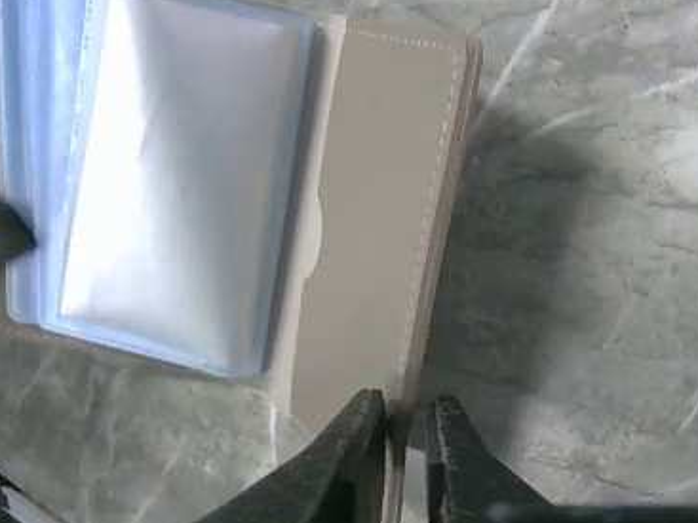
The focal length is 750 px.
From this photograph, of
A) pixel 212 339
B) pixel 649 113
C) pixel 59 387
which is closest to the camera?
pixel 649 113

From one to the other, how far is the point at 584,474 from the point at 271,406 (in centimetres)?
9.3

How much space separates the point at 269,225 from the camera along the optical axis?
0.590 ft

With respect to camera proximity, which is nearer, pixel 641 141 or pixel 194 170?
pixel 641 141

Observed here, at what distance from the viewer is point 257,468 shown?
0.722 ft

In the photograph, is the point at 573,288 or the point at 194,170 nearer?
the point at 573,288

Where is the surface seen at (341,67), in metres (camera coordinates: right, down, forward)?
(-0.001, -0.040, 0.159)

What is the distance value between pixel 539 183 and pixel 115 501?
0.185 meters

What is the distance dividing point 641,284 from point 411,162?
0.055 meters

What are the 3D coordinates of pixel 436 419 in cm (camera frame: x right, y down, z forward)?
(1.5, 2.7, 12.6)

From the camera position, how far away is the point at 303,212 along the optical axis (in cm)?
17.4

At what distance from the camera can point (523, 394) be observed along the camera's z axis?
16.8 cm

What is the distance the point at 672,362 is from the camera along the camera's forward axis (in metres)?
0.148

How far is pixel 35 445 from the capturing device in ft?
0.945

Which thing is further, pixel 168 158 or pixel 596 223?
pixel 168 158

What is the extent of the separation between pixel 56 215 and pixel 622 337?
0.143 m

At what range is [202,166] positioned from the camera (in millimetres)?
180

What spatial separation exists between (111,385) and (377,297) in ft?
0.459

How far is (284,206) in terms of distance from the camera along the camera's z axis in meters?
0.179

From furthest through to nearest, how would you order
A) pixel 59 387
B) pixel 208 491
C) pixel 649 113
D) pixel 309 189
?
1. pixel 59 387
2. pixel 208 491
3. pixel 309 189
4. pixel 649 113

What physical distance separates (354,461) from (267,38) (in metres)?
0.098

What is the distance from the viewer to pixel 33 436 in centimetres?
28.9

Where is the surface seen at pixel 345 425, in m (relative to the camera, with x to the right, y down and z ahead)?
(-0.001, 0.027, 0.125)
